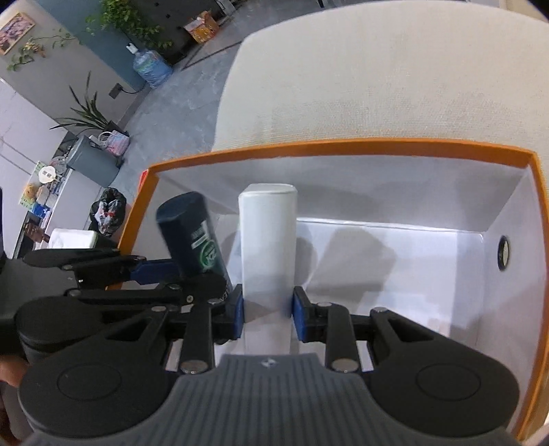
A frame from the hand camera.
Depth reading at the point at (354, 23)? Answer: About 22.8 cm from the camera.
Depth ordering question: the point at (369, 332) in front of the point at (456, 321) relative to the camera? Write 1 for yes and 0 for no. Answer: 1
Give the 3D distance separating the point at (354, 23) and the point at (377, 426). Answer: ~35.9 cm
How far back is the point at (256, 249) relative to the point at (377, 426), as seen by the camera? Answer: Close to 7.5 cm.
